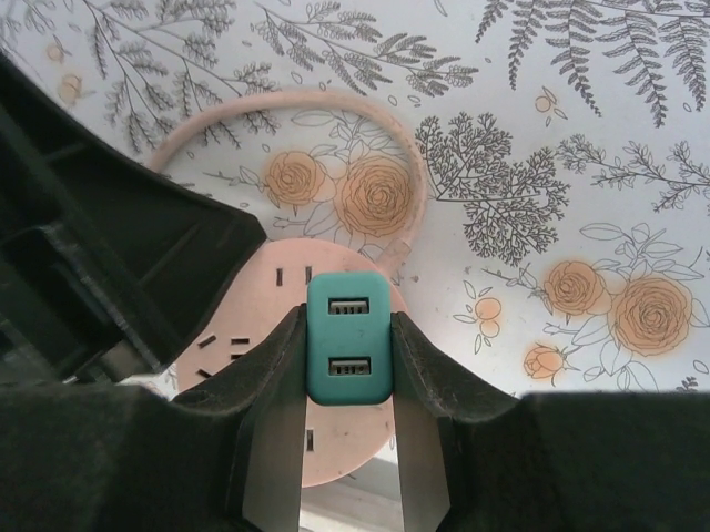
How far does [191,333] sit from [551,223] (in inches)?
6.73

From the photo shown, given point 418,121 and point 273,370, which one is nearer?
point 273,370

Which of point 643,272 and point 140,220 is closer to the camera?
point 140,220

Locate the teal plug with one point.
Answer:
[347, 370]

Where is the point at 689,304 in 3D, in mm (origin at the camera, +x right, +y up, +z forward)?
(164, -20, 213)

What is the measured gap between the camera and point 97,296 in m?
0.111

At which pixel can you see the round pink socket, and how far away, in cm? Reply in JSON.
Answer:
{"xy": [334, 261], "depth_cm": 17.6}

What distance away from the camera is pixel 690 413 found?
34mm

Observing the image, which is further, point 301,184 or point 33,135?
point 301,184

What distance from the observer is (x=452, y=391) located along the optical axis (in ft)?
0.264

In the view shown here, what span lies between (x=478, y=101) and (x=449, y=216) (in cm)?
5.7

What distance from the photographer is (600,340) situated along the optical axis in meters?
0.216

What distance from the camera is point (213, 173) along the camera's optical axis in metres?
0.216

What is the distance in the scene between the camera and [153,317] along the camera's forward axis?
122 mm

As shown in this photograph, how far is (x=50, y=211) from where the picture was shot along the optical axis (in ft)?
0.350

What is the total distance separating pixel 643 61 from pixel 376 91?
5.03 inches

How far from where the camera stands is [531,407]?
1.34 inches

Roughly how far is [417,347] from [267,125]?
151 millimetres

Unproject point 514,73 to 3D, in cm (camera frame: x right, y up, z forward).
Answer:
(7.5, 9.2, 20.8)
